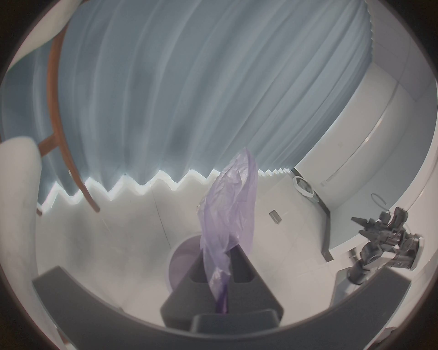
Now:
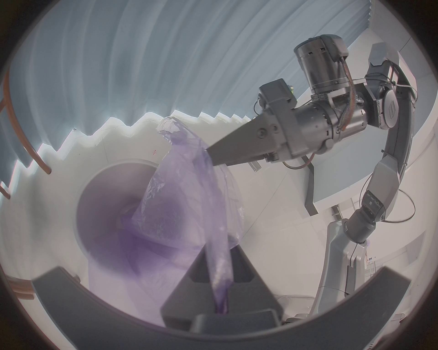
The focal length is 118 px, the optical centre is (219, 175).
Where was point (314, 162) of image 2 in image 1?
[330, 206]
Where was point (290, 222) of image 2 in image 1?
[307, 269]
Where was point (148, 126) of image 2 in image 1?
[190, 182]
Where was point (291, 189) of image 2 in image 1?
[308, 238]
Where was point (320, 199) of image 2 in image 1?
[336, 245]
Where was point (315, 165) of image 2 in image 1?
[331, 209]
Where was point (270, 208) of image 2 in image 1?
[289, 258]
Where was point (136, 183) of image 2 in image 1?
[199, 244]
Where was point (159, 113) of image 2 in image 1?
[199, 172]
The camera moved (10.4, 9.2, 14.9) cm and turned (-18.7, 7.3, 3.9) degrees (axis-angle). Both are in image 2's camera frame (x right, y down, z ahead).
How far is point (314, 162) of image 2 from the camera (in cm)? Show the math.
Match in image 1: (330, 206)
Lens distortion: too large to triangulate
Estimated depth ≈ 159.6 cm
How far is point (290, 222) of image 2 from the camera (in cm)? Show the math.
Match in image 1: (307, 269)
Lens distortion: too large to triangulate
Estimated depth ≈ 75.1 cm
